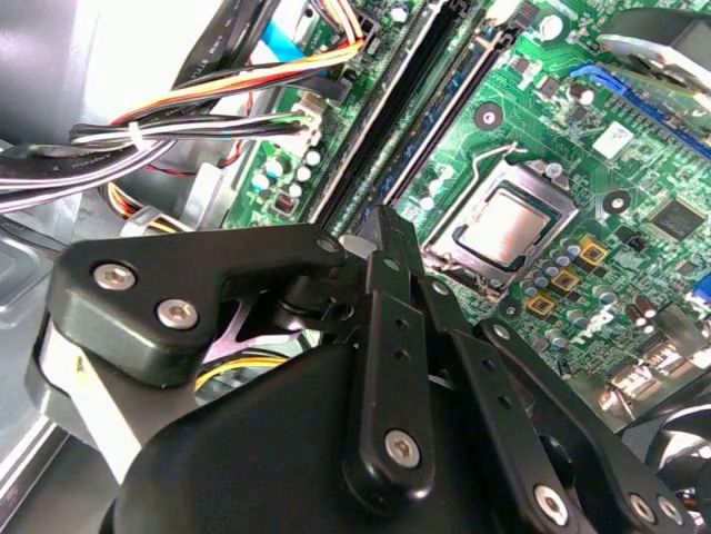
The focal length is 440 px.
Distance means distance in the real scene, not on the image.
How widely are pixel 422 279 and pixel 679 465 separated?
162 millimetres

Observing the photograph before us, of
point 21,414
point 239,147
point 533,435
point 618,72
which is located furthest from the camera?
point 239,147

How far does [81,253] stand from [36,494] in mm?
184

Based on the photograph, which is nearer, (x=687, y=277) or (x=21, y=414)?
(x=21, y=414)

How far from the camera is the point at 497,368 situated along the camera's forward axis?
96mm

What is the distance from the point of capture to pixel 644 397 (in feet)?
0.830

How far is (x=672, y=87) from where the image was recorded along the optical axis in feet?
0.394

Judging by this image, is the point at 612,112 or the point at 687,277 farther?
the point at 687,277

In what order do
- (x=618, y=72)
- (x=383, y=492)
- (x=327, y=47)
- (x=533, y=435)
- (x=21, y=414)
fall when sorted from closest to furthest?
(x=383, y=492)
(x=533, y=435)
(x=21, y=414)
(x=618, y=72)
(x=327, y=47)

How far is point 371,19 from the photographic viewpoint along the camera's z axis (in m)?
0.149

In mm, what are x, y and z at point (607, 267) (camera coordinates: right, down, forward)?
(129, 2, 223)

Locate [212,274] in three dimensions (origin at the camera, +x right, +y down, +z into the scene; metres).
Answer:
(-0.028, 0.002, 0.088)

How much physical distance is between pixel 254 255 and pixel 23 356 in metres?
0.099

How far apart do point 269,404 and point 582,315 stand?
212 millimetres

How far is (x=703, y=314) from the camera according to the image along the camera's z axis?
230 mm

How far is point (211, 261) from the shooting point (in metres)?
0.091

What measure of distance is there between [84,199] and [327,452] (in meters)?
0.163

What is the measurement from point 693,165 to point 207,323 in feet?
0.710

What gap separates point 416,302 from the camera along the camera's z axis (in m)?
0.127

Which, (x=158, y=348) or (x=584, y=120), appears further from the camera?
(x=584, y=120)

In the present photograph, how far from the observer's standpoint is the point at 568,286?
0.726 feet

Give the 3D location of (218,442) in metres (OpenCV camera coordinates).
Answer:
(-0.019, 0.025, 0.061)

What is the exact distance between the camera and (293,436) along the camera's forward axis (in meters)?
0.067
